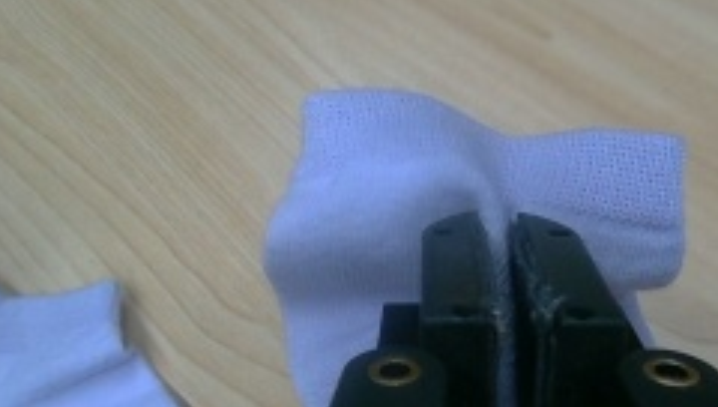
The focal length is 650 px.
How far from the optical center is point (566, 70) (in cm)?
24.0

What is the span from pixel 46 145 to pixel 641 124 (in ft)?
0.702

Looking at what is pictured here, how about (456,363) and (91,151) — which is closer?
(456,363)

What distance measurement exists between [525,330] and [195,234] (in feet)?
0.516

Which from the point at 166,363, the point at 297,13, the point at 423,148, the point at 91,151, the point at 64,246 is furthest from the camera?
the point at 297,13

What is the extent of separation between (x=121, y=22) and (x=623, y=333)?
0.853 ft

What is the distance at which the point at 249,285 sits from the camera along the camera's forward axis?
0.208m

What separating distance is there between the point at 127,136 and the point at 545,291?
0.202m

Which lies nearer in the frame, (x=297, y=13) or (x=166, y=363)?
(x=166, y=363)

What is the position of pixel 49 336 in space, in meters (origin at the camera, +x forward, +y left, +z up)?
(0.198, 0.089, -0.039)

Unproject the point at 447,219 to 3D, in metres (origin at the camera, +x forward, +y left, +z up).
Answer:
(0.097, -0.013, -0.003)

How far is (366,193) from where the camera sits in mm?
98

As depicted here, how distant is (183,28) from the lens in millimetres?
275

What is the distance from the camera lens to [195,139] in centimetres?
24.3

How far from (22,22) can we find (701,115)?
271mm

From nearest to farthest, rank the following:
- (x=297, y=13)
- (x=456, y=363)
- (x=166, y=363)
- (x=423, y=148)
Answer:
1. (x=456, y=363)
2. (x=423, y=148)
3. (x=166, y=363)
4. (x=297, y=13)

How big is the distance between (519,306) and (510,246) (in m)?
0.012

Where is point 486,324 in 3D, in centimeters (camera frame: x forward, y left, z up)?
(7.4, -1.5, -1.4)

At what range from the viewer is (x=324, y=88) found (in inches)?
9.79

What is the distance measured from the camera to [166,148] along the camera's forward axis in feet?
0.796

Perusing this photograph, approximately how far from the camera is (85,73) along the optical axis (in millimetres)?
268

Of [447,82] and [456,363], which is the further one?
[447,82]

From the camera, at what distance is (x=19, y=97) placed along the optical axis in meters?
0.265
